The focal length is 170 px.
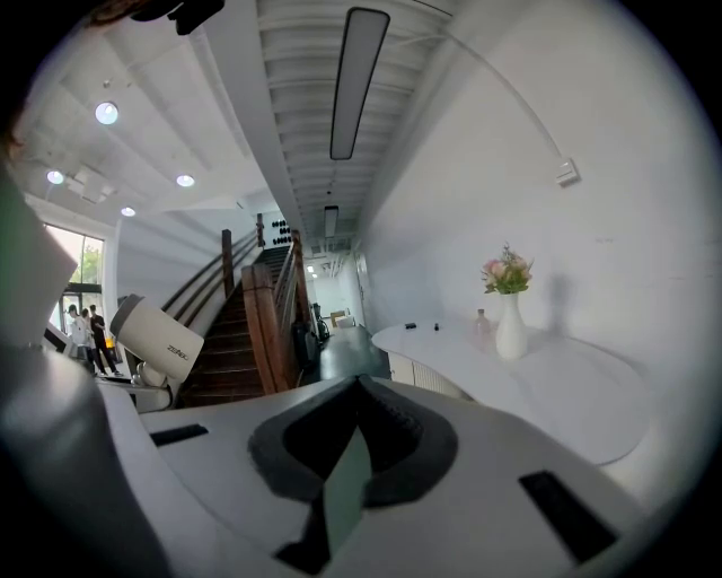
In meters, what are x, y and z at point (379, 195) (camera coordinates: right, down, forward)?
(0.250, -1.232, 2.053)

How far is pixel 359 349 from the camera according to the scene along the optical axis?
2.991m

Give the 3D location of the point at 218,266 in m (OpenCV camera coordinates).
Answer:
(-2.451, -0.396, 2.418)

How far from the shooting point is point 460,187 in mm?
833

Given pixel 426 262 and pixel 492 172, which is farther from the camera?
pixel 426 262

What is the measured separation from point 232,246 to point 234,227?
0.593 meters

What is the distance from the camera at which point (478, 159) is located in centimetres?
65.1

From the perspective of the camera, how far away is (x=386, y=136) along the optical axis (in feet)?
4.626

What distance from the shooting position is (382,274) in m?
2.412

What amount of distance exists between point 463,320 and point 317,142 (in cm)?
203.0

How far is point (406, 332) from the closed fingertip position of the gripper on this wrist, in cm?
90.8

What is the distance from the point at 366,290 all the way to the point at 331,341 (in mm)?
1430

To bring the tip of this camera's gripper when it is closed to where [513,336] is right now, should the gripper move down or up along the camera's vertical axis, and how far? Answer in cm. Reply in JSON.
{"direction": "down", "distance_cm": 8.5}

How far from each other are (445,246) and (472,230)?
0.846 ft

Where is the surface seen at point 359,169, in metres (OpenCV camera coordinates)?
(-0.016, -1.556, 1.936)

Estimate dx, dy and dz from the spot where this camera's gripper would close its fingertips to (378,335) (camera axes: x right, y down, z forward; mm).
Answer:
(114, 220, 881)

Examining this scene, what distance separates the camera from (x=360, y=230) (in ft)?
10.878

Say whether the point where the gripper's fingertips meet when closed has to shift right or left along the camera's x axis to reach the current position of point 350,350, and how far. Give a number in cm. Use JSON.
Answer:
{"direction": "left", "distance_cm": 18.0}

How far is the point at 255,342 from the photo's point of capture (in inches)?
35.71

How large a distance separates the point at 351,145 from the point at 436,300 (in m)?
1.453

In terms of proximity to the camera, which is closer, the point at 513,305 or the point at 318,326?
the point at 513,305

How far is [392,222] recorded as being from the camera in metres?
1.852

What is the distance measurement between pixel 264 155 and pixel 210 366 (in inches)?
88.42

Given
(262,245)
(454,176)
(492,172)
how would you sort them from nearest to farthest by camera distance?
1. (492,172)
2. (454,176)
3. (262,245)

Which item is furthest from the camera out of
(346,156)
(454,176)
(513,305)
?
(346,156)

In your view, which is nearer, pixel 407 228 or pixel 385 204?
pixel 407 228

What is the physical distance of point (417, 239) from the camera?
1.406 metres
